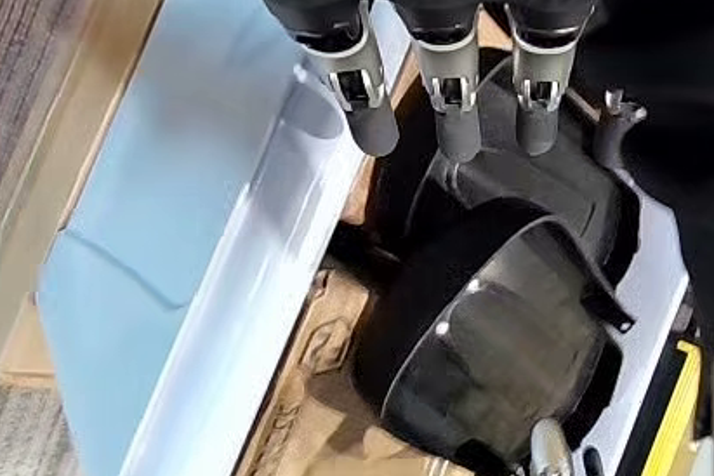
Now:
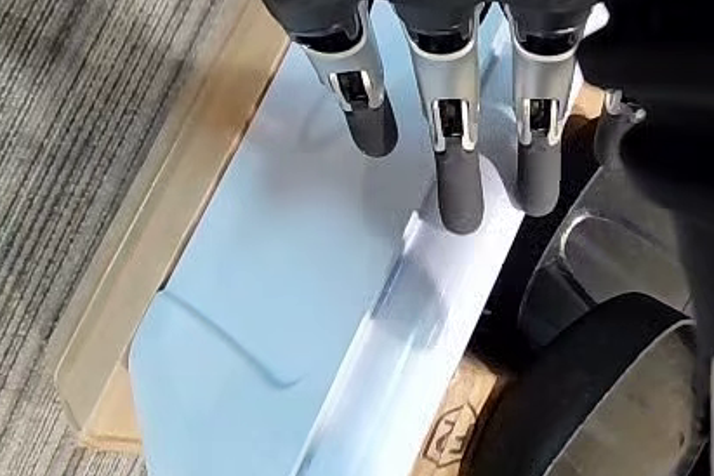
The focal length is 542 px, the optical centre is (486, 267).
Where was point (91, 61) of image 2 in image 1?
out of view
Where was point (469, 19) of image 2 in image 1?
on the gripper
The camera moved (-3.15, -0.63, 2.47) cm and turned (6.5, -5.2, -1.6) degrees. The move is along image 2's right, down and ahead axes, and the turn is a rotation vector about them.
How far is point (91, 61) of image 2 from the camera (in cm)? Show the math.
Same point in image 1: out of view, so can't triangulate
Depth by eye ≈ 49.0 cm
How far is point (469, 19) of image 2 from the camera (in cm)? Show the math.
Same point in image 1: it moves with the camera, so can't triangulate
Depth by eye ≈ 11.8 cm
